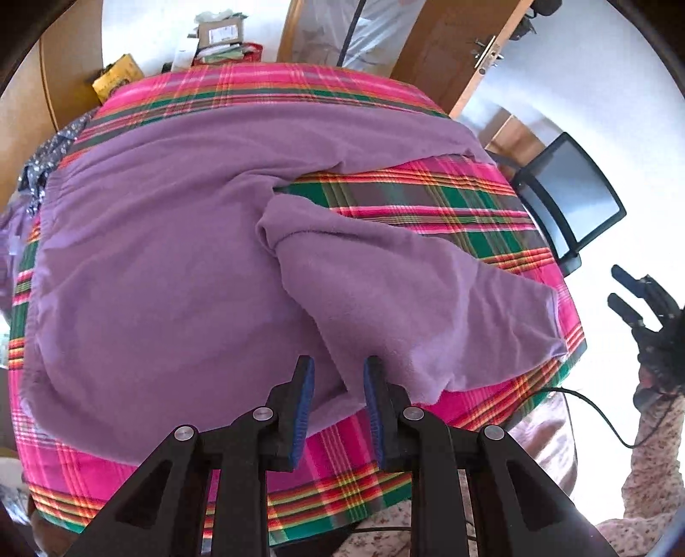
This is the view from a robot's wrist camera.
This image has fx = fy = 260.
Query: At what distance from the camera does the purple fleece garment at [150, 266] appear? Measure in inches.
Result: about 6.5 inches
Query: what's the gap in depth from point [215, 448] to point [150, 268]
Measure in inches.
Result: about 4.0 inches
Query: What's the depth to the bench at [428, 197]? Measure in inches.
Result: about 11.8 inches
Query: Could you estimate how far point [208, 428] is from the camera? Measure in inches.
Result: about 5.5 inches
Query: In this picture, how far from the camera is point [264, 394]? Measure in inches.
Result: about 6.2 inches
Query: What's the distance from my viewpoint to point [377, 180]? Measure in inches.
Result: about 11.2 inches
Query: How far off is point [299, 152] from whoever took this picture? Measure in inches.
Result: about 9.9 inches
